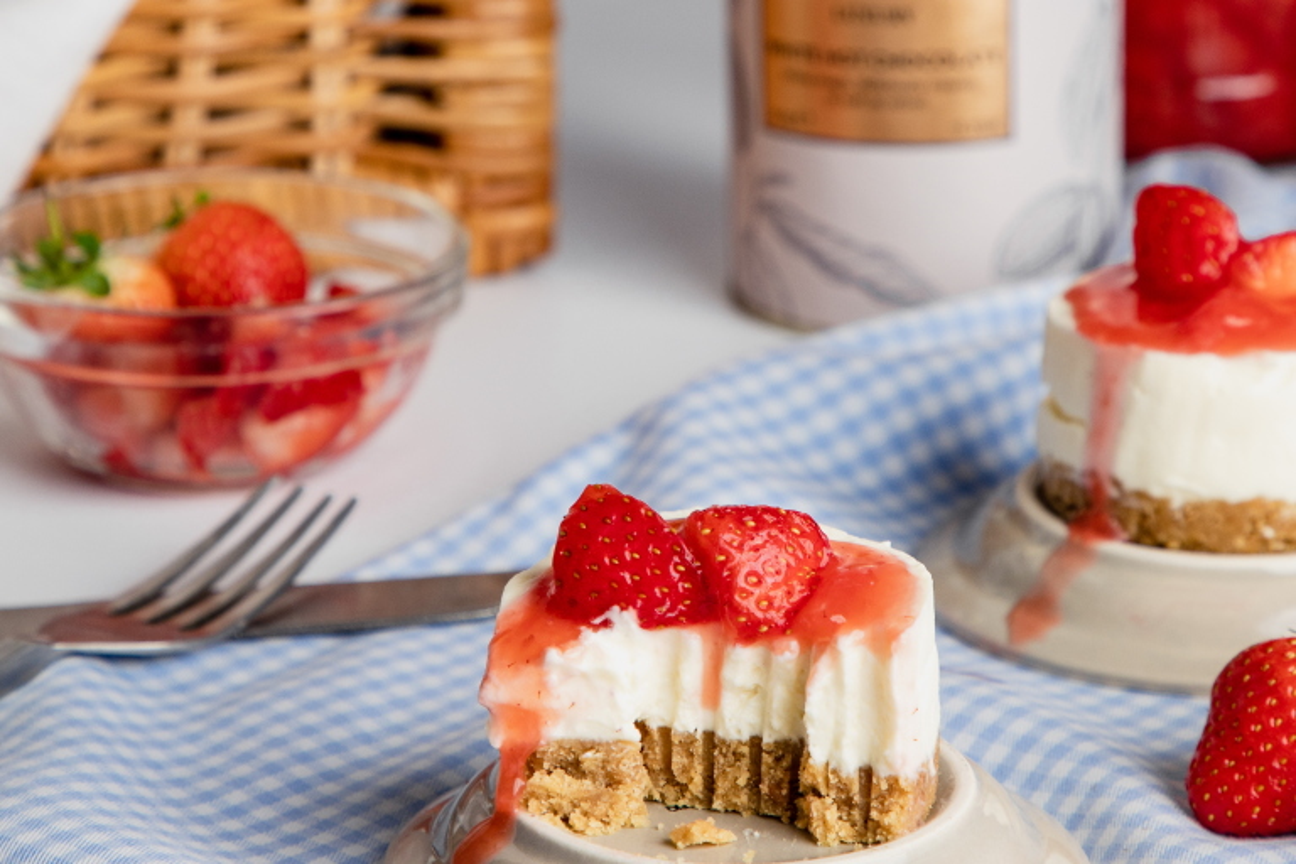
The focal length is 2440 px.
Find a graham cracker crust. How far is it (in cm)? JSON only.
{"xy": [718, 785], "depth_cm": 38.4}
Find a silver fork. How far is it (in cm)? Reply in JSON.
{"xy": [198, 591], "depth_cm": 48.1}
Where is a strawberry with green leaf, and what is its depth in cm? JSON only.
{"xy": [93, 287], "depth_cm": 54.0}
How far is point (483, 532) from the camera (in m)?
0.52
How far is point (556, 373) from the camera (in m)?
0.65
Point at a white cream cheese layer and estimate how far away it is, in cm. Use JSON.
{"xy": [753, 687], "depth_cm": 38.3}
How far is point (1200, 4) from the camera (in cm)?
70.5
